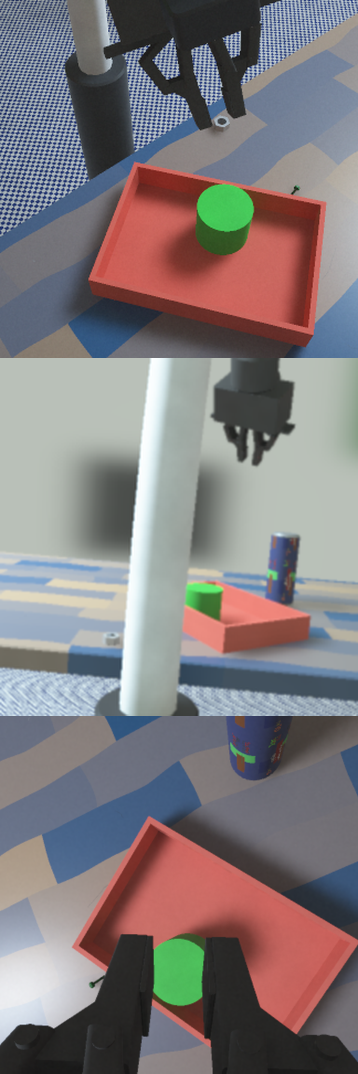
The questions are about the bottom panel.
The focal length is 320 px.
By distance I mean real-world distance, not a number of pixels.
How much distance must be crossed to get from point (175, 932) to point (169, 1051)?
0.428 ft

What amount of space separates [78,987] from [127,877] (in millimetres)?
143

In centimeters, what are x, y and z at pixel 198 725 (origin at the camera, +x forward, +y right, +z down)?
(35.6, 2.2, -18.6)

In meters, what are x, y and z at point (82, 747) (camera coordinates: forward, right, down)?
(0.383, -0.114, -0.175)

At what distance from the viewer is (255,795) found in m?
0.343

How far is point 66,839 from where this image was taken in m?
0.385

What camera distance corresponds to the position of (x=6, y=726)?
40.4 centimetres

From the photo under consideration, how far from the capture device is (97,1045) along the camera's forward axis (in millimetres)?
61

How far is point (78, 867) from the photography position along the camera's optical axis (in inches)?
15.02

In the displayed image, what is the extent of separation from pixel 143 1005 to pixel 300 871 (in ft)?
0.956

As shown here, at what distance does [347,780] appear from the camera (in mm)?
326

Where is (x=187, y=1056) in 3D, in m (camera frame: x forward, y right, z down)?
(0.353, 0.009, 0.176)

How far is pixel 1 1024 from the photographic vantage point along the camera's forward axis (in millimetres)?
398

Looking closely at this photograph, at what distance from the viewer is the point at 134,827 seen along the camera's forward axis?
369 mm

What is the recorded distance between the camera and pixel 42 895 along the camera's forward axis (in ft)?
1.280

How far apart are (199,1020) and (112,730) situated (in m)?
0.340

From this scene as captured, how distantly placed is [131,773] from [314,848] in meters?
0.217
